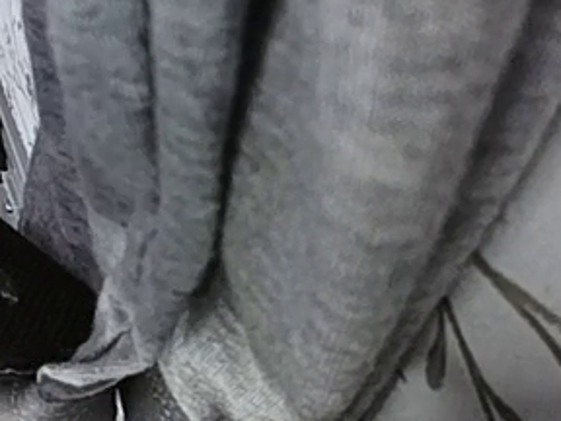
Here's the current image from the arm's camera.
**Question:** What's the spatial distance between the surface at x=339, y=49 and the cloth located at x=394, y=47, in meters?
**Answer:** Approx. 0.004 m.

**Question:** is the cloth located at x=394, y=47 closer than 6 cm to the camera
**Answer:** Yes.

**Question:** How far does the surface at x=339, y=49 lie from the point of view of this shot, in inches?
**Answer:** Approx. 1.7 in.

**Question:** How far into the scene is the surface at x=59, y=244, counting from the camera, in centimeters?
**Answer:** Approx. 12.5 cm.

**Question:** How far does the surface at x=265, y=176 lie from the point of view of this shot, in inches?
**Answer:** Approx. 2.4 in.

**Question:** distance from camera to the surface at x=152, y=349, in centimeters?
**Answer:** Approx. 9.2 cm.

